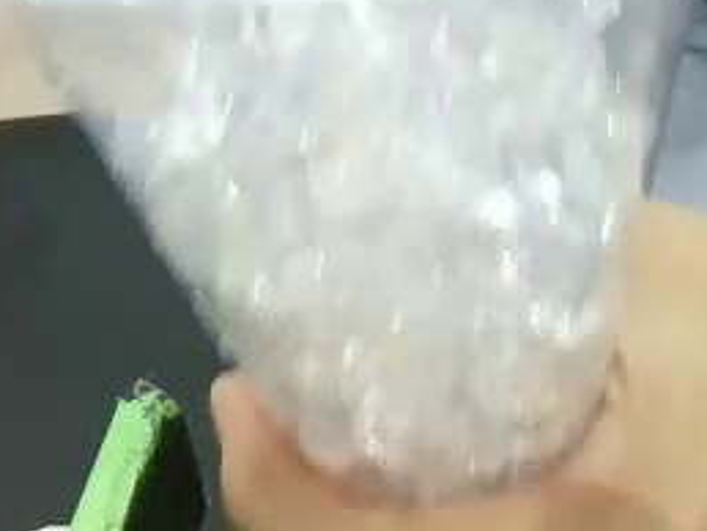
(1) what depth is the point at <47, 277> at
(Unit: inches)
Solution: 17.6 inches.
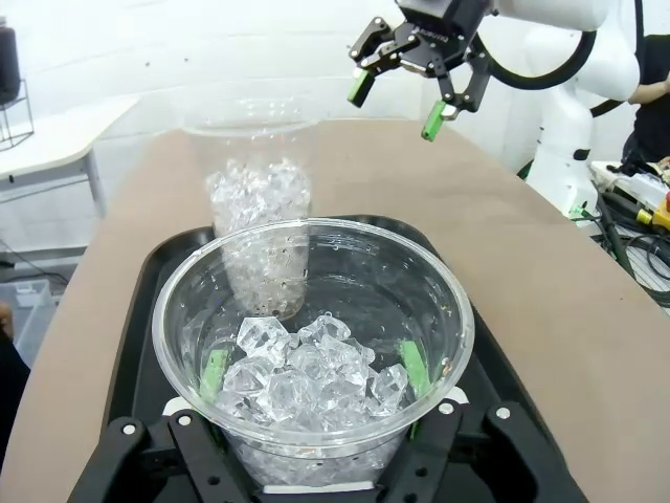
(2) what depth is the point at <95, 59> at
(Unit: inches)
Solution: 47.9 inches.
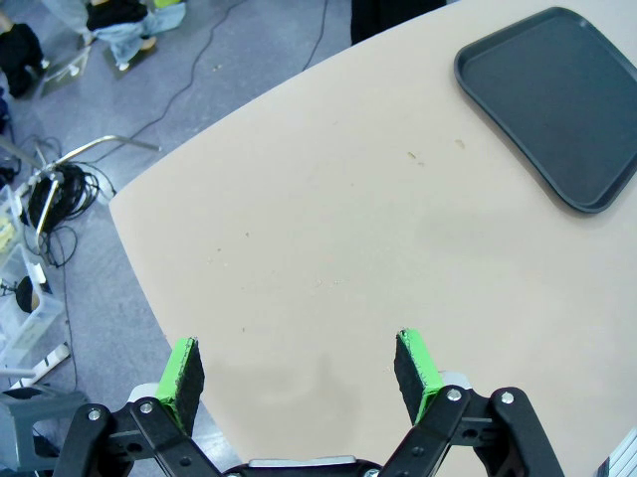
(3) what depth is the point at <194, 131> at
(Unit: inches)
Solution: 59.6 inches.
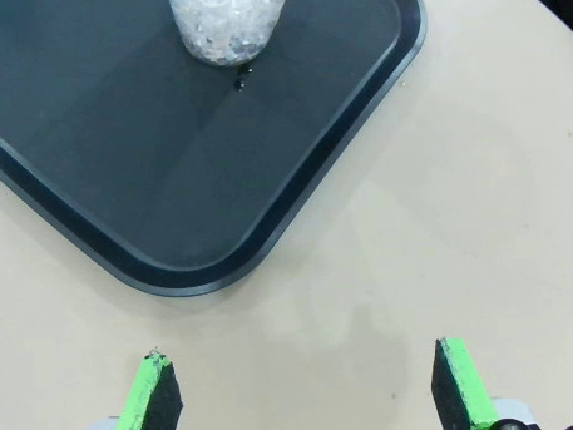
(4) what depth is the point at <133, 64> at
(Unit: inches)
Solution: 10.0 inches.
